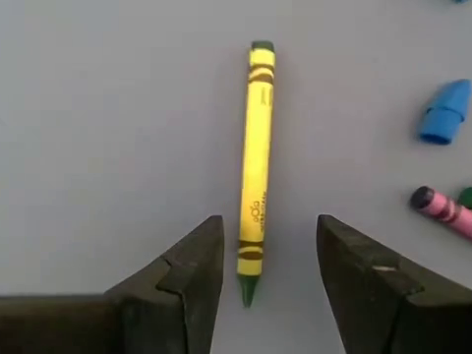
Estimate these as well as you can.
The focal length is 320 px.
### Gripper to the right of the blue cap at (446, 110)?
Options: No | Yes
No

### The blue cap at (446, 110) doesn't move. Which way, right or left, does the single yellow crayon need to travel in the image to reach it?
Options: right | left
right

